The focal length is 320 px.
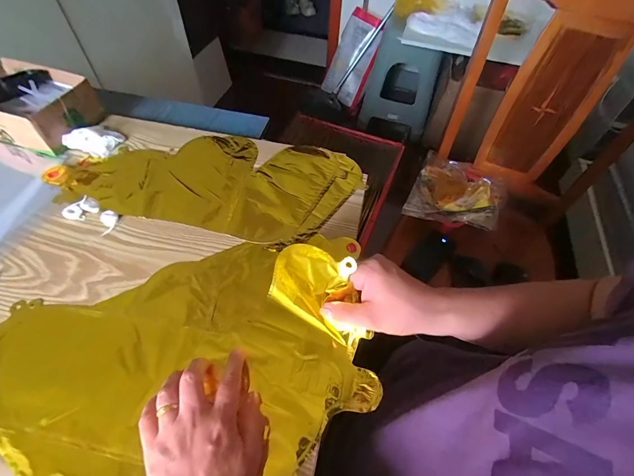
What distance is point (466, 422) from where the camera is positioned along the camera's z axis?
234 mm

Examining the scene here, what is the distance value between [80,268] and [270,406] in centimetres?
29.8

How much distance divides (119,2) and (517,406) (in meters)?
1.71

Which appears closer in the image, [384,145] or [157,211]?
[157,211]

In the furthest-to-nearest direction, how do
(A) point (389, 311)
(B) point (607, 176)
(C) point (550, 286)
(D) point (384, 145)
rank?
(B) point (607, 176), (D) point (384, 145), (C) point (550, 286), (A) point (389, 311)

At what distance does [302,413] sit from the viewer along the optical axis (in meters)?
0.31

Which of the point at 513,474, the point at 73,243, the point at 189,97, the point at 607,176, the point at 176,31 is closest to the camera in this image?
the point at 513,474

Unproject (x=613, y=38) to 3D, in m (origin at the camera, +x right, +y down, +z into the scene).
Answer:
(0.690, -0.464, 0.736)

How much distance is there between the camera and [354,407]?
0.31 metres

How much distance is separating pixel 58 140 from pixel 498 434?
683mm

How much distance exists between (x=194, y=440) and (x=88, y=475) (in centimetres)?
11.2

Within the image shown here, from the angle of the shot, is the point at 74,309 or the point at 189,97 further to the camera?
the point at 189,97

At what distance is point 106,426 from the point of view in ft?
0.99

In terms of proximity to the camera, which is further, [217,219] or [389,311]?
[217,219]

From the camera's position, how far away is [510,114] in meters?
0.93

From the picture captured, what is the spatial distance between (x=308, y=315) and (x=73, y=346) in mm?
259

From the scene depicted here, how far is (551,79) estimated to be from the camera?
0.81 meters

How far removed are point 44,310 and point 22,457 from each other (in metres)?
0.15

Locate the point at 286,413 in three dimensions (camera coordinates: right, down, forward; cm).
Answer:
(-3.0, 17.3, 31.2)

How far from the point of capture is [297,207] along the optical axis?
46.8cm

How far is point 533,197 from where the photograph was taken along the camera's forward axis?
0.98 metres

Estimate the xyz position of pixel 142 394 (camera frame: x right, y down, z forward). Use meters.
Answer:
(-0.177, 0.158, 0.320)

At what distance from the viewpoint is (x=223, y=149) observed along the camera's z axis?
1.794ft
